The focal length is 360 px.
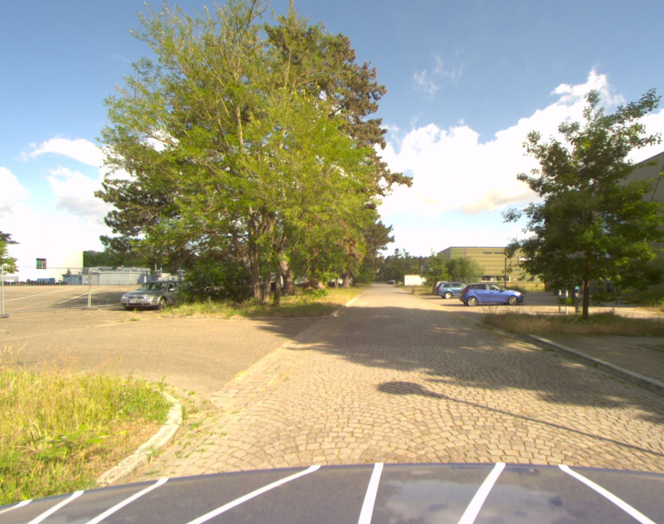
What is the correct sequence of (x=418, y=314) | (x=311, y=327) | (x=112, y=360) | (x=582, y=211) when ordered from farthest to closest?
(x=418, y=314) → (x=311, y=327) → (x=582, y=211) → (x=112, y=360)

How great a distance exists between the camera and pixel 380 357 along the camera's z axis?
744 cm

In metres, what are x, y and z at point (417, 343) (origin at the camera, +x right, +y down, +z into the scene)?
(2.24, 2.13, 9.01)

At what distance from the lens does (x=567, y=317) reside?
516 inches

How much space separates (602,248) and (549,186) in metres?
3.89

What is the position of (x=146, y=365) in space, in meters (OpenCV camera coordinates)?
(-3.58, 2.06, 7.52)

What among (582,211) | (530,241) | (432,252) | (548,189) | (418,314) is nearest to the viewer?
(582,211)

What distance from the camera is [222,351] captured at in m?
8.72

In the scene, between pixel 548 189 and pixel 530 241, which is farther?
pixel 530 241

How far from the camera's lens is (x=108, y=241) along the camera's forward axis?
21299mm

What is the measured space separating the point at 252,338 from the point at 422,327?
5.72 metres

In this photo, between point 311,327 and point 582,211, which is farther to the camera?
point 311,327

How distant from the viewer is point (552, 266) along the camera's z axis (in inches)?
440

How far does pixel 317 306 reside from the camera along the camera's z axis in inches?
732

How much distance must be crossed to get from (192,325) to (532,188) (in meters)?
13.3

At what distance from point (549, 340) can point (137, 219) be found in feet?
69.3

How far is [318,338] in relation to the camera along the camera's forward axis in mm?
10825

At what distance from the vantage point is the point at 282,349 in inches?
357

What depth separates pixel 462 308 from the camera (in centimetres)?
2133

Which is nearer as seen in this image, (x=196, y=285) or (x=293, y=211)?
(x=293, y=211)

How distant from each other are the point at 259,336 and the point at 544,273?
29.7 ft

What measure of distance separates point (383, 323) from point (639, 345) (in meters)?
7.88

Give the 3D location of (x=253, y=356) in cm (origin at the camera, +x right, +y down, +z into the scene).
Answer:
(-169, 213, 819)
